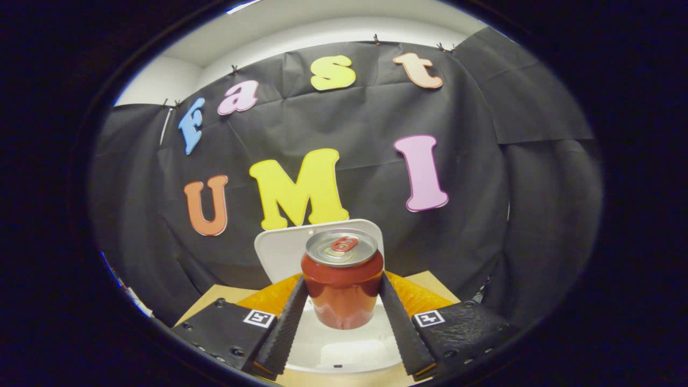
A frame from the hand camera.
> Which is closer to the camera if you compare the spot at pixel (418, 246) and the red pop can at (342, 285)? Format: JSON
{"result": "red pop can at (342, 285)"}
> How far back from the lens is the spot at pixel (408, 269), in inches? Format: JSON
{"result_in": 26.1}
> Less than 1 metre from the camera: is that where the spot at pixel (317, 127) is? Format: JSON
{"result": true}
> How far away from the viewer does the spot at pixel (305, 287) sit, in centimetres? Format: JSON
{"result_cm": 11.4}
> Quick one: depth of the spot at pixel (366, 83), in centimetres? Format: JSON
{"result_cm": 54.7}
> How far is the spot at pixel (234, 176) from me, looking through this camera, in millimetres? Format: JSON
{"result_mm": 598}
